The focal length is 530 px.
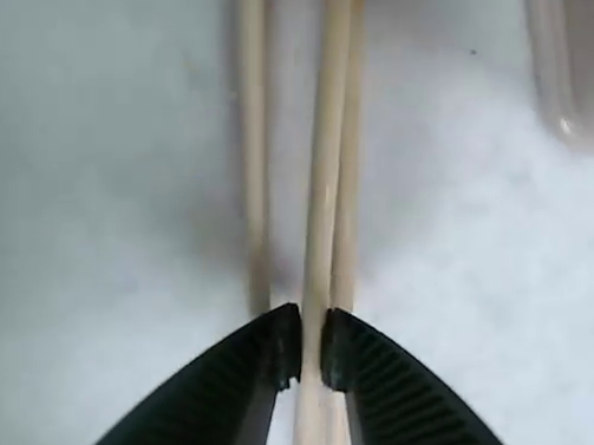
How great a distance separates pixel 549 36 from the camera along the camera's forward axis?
12.3 centimetres

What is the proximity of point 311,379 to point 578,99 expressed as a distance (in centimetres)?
9.6

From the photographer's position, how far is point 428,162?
0.426 feet

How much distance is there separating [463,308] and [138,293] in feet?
0.276

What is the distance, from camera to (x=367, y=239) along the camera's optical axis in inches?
5.30

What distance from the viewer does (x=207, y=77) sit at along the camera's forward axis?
0.404 feet

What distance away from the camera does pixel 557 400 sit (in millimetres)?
148

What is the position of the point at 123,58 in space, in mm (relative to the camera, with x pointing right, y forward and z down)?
(-38, 122, -36)

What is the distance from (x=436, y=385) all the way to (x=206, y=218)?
6.6 cm

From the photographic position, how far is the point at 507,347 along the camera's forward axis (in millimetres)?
143

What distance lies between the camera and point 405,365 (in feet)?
0.352

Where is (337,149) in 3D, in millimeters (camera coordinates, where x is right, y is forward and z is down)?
(10, 126, -17)

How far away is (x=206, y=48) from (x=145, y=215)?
41 mm

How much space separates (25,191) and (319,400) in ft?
0.286

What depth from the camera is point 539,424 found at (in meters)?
0.149

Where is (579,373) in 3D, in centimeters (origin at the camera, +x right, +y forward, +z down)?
(8.0, 14.6, 4.3)

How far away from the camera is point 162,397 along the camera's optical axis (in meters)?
0.100
